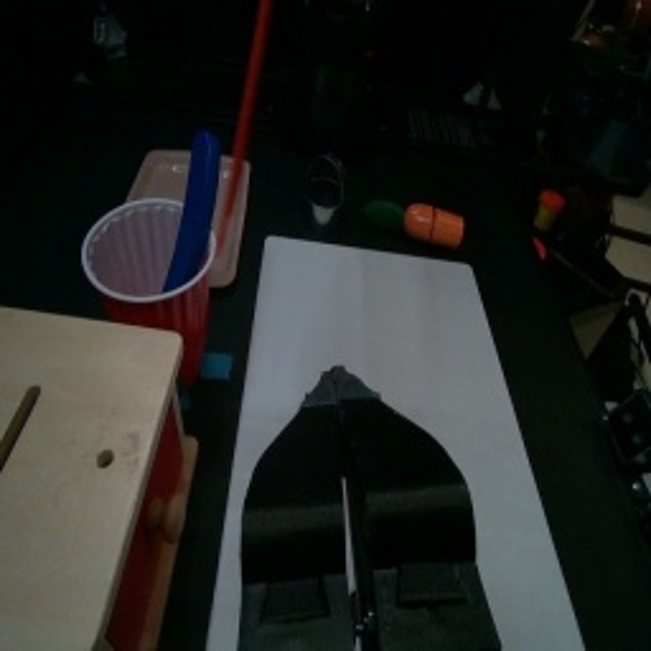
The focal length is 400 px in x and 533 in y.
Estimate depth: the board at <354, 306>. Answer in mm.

438mm

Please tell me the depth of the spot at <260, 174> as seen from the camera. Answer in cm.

55cm

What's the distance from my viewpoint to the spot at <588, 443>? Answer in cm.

38cm

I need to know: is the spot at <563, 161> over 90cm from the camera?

nope

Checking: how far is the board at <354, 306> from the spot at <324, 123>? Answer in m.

0.26m

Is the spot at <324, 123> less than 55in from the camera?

yep

